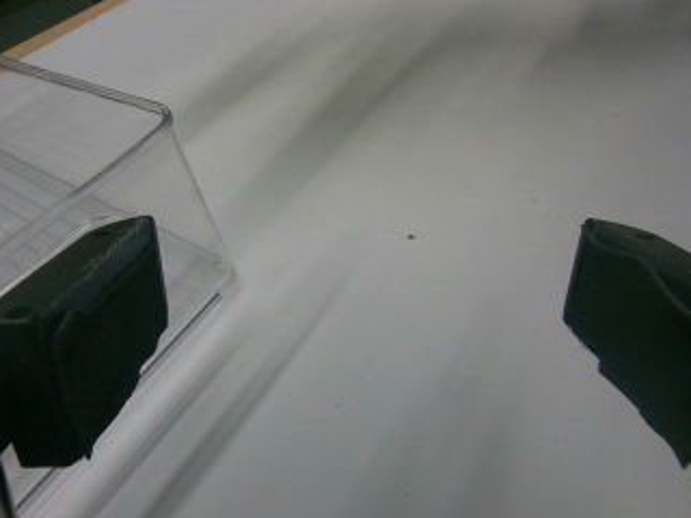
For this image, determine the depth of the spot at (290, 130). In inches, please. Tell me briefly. Looks like 10.5 inches.
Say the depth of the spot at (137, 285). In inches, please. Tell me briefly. About 3.4 inches.
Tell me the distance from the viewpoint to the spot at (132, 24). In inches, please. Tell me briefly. 16.0 inches, roughly.
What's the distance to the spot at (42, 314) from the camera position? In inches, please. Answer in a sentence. I'd estimate 2.5 inches.
